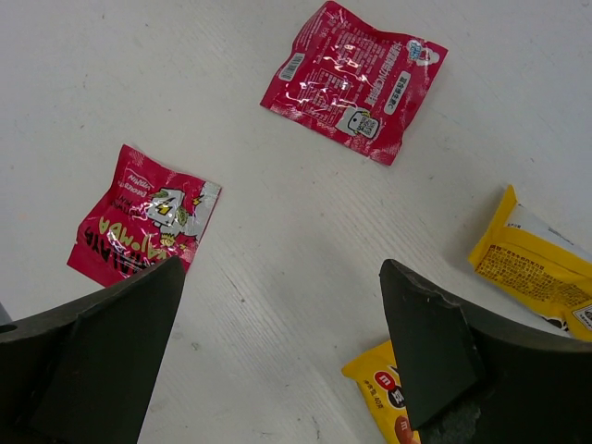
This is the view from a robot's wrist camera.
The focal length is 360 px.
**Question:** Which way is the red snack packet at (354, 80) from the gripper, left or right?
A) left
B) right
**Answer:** B)

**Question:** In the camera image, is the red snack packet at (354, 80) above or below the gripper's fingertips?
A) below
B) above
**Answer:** B)

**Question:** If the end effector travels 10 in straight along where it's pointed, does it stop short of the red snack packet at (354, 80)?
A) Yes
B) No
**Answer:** B)

